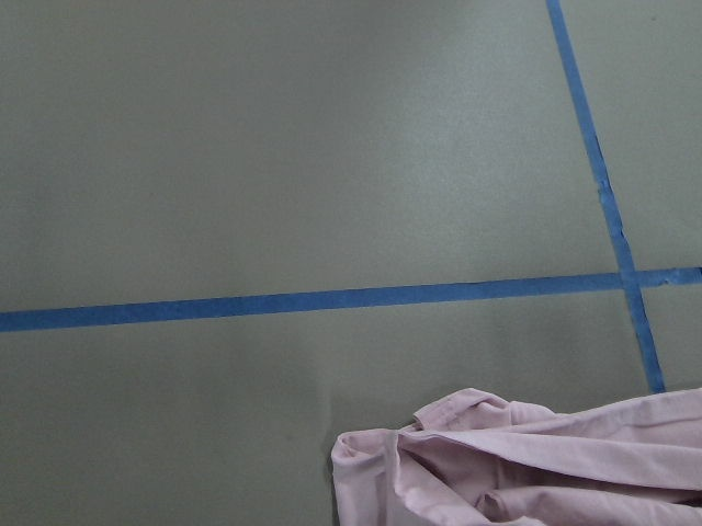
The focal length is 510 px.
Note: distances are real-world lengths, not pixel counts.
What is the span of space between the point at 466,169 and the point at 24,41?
270mm

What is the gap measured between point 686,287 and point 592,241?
6.0 centimetres

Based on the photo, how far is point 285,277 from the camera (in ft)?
0.888

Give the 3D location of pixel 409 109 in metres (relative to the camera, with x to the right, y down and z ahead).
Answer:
(0.035, -0.096, 0.310)

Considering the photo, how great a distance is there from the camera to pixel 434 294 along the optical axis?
277 mm

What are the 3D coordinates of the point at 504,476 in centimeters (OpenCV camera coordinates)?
(7.4, 10.3, 24.9)

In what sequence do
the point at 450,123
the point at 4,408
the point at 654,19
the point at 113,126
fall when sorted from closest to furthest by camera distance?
the point at 4,408 → the point at 113,126 → the point at 450,123 → the point at 654,19

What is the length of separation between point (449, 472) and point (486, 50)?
25.6 cm

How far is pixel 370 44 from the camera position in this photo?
0.322 m

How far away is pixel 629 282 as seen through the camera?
29.1cm

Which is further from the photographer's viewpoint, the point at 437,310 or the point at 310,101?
the point at 310,101

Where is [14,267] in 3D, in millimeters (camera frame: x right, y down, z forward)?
(-171, 1, 258)

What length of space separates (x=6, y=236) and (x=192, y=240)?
94mm

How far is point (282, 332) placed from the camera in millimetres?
262

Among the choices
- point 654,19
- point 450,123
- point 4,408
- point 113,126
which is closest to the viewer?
point 4,408

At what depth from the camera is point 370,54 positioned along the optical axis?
0.320 m

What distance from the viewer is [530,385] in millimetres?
268

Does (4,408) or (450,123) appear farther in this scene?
(450,123)

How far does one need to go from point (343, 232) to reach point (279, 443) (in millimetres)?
114

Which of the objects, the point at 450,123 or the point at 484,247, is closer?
the point at 484,247

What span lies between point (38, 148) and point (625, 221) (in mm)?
337

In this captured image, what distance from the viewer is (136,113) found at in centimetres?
29.0

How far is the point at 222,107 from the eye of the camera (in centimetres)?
29.7
